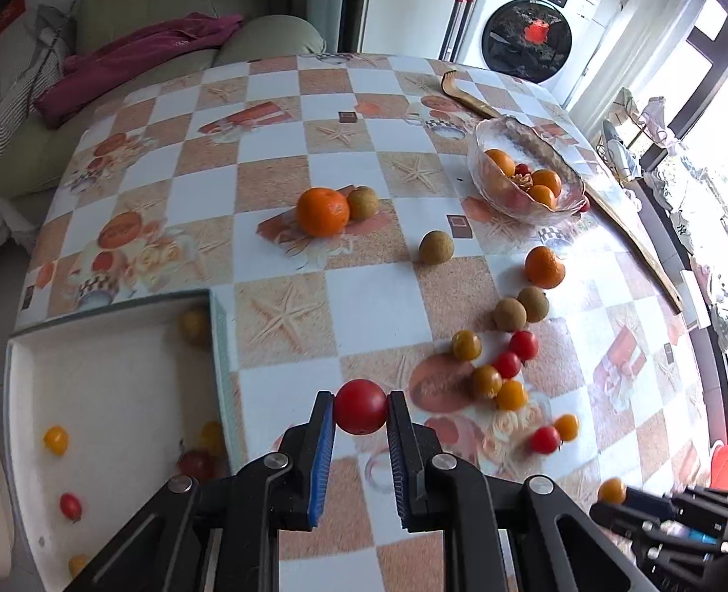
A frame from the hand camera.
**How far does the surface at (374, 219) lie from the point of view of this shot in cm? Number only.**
25.0

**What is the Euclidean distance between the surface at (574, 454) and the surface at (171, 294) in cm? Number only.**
31.1

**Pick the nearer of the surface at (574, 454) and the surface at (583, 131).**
surface at (574, 454)

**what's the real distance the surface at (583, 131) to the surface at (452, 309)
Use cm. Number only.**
179.3

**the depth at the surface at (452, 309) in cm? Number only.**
22.5

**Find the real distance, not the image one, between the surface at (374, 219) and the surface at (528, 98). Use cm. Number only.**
41.2

